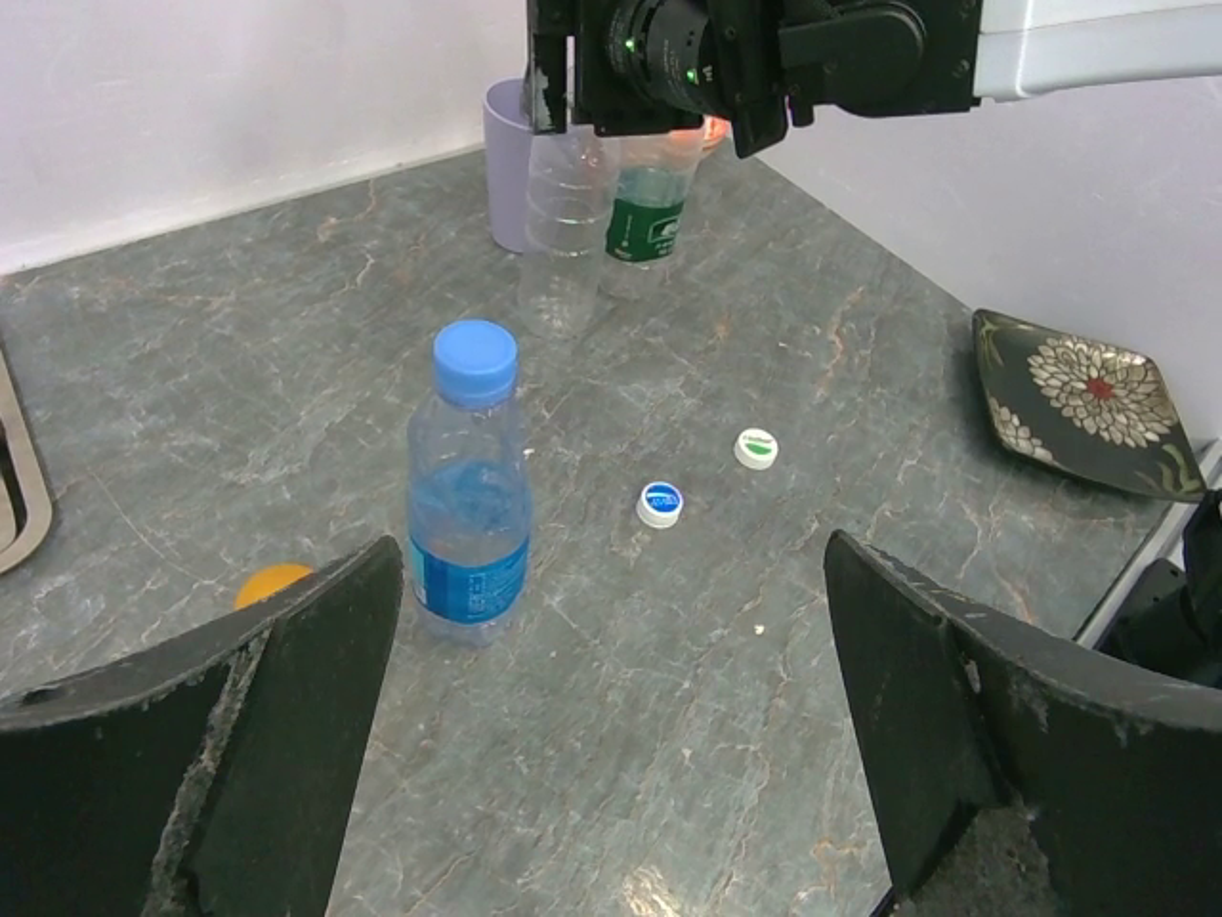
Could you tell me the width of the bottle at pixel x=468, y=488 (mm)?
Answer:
53 millimeters
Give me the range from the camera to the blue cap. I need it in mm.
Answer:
289 millimeters
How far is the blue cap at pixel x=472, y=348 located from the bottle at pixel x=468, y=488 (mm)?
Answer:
65 millimeters
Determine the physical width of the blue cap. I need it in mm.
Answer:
31 millimeters
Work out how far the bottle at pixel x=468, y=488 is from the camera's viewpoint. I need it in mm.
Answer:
323 millimeters
